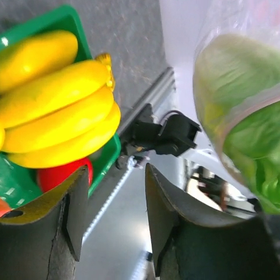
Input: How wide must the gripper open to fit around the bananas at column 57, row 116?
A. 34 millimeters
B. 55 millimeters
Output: A.
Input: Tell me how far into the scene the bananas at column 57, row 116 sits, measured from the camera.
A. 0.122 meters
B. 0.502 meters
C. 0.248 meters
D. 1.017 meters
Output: C.
